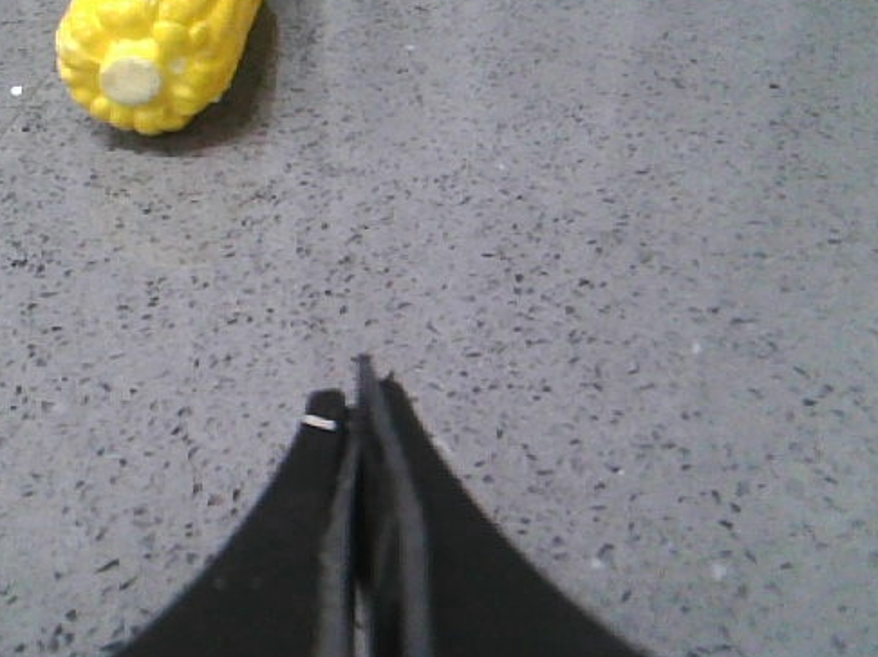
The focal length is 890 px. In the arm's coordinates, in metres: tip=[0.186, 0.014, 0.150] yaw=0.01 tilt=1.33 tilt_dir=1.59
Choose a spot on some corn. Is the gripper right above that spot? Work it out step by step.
Corn: pixel (152, 33)
Where the gripper would land: (381, 635)
Gap right in the image ≈ -0.054 m
Gap up in the image ≈ 0.143 m
Image right, in the arm's axes = (cos(yaw), sin(yaw)) = (cos(0.01), sin(0.01)) = (1.000, 0.010)
Image up, in the arm's axes = (-sin(yaw), cos(yaw)) = (-0.010, 1.000)
Move = gap right * image right + gap up * image up = -0.054 * (1.000, 0.010) + 0.143 * (-0.010, 1.000) = (-0.055, 0.142) m
Target = tip + move = (0.186, 0.014) + (-0.055, 0.142) = (0.131, 0.156) m
Distance to move = sqrt((-0.055)^2 + 0.142^2) = 0.152 m
Lined up (within 0.02 m)? 0.152 >= 0.02, so no
